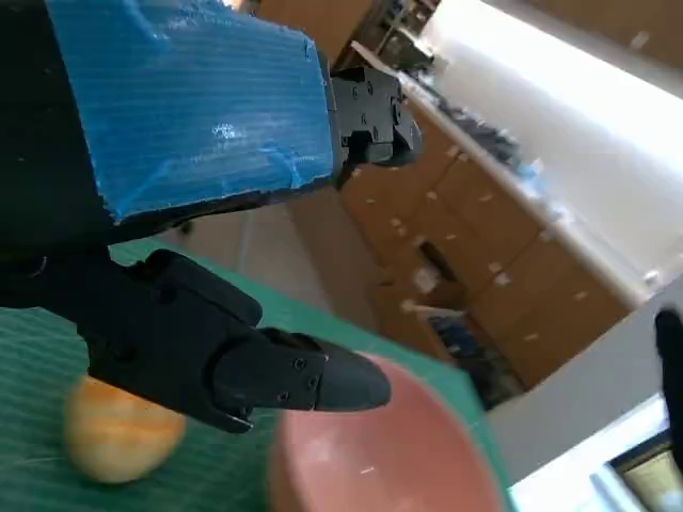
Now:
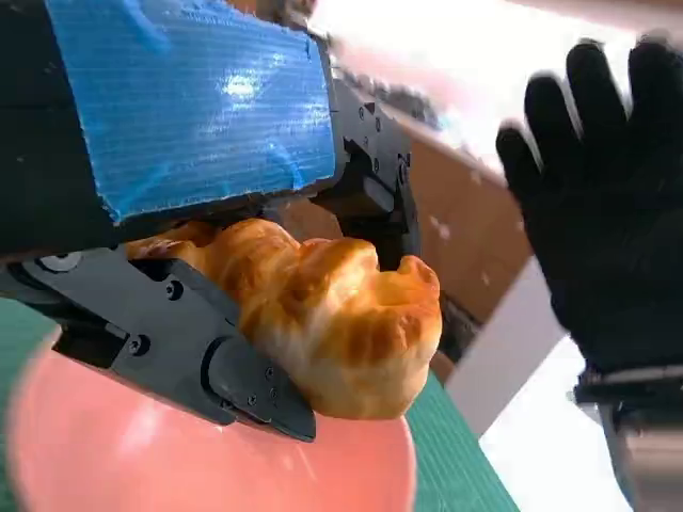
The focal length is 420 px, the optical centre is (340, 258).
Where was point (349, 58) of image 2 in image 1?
[447, 83]
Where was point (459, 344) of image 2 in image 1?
[495, 391]
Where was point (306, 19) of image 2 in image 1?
[413, 37]
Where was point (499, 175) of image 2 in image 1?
[572, 241]
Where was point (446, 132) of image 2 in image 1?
[527, 184]
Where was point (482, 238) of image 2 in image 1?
[539, 296]
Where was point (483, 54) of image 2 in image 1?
[583, 115]
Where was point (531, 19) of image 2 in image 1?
[643, 92]
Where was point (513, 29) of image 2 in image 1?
[621, 97]
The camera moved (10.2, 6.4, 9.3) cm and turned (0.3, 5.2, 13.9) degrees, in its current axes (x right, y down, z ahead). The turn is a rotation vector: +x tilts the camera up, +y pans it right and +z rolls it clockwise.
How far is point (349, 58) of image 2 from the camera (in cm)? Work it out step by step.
Same point in image 1: (447, 83)
Lens distortion: small
With the camera's turn undone = (447, 83) rotated by (-0.3, -5.2, -13.9) degrees = (364, 72)
Disparity in x = 364 - 349 = 15 px
Pixels from centre = 364 - 340 = 24 px
Depth = (focal length * move right - pixels from centre * move ahead) / disparity = (420 * 10.2 - 24 * 9.3) / 15 = (4284 - 223.2) / 15 = 4060.8 / 15 = 270.7 cm
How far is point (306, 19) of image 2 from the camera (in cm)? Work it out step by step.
Same point in image 1: (413, 37)
Lens distortion: small
With the camera's turn undone = (413, 37) rotated by (-0.3, -5.2, -13.9) degrees = (320, 35)
Disparity in y = 35 - 19 = 16 px
Pixels from centre = 35 - 258 = -223 px
Depth = (focal length * move down - pixels from centre * move ahead) / disparity = (420 * 6.4 - (-223) * 9.3) / 16 = (2688 - (-2073.9)) / 16 = 4761.9 / 16 = 297.6 cm
